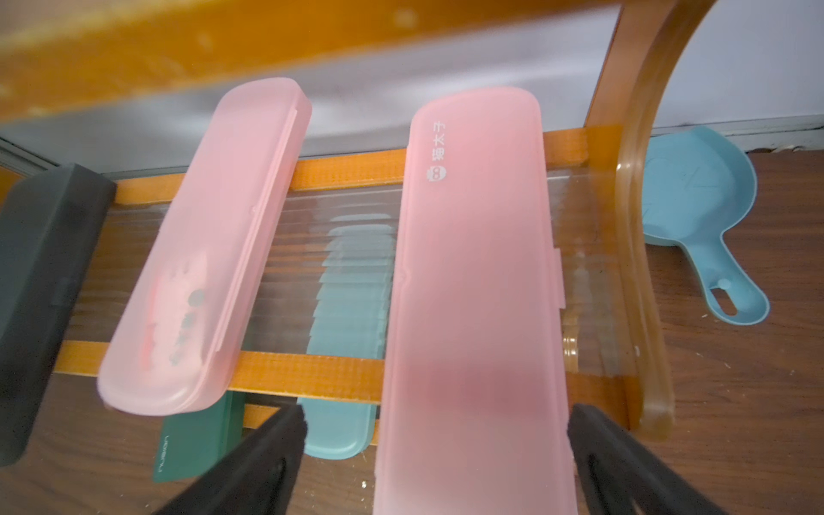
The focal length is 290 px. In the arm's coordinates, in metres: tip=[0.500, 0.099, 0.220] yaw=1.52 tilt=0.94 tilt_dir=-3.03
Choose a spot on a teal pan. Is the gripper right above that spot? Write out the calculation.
Teal pan: pixel (696, 192)
Spot straight below the gripper: (433, 422)
Offset right in the picture ≈ 0.233 m
Offset up in the picture ≈ 0.185 m
Picture right, in the arm's axes = (cos(yaw), sin(yaw)) = (cos(1.52), sin(1.52)) = (0.051, 0.999)
Picture up, in the arm's axes = (-sin(yaw), cos(yaw)) = (-0.999, 0.051)
Move = offset right × picture right + offset up × picture up = 0.233 × (0.051, 0.999) + 0.185 × (-0.999, 0.051) = (-0.173, 0.242) m
Goal = tip + move = (0.500, 0.099) + (-0.173, 0.242) = (0.327, 0.341) m
Distance to move = √((-0.173)² + 0.242²) = 0.297 m
Lined up (within 0.02 m)? 0.297 ≥ 0.02, so no
